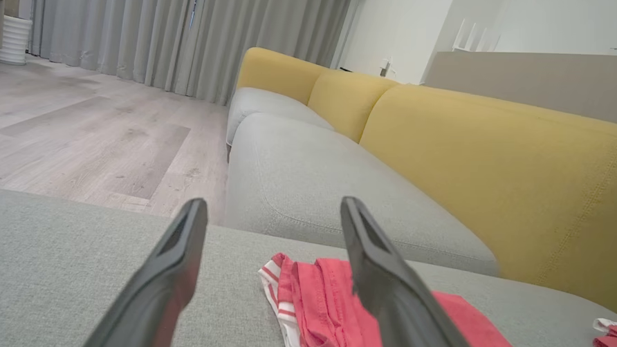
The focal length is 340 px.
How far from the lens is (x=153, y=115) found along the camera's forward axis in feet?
7.508

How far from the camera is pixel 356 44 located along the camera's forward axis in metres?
3.108

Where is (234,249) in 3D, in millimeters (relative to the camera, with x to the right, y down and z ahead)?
(-84, 86, 373)

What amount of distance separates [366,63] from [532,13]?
1244mm

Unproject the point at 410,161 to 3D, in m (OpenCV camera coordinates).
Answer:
(0.366, -0.044, 1.275)

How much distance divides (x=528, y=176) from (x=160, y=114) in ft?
7.462

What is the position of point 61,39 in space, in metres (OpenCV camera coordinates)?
(-2.424, -1.333, 3.054)

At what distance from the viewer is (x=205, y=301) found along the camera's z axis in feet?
0.892

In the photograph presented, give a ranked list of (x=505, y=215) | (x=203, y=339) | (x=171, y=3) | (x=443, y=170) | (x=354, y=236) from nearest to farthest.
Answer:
(x=354, y=236)
(x=203, y=339)
(x=505, y=215)
(x=443, y=170)
(x=171, y=3)

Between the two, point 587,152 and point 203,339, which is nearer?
point 203,339

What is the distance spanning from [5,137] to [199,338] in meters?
1.570

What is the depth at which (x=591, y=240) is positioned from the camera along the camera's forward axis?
0.715 meters

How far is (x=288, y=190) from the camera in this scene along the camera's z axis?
0.697 metres

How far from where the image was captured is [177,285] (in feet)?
0.236

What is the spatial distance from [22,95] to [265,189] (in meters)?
2.022

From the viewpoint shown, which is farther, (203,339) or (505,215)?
(505,215)

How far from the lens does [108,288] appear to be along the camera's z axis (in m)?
0.249

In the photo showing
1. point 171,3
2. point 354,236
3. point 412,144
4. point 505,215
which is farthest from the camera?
point 171,3

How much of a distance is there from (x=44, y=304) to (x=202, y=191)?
1.190 metres

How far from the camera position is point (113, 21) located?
3.125 metres

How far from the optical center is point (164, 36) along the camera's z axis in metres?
3.284

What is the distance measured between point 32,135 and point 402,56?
6.839 ft

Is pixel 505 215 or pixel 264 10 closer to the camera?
pixel 505 215
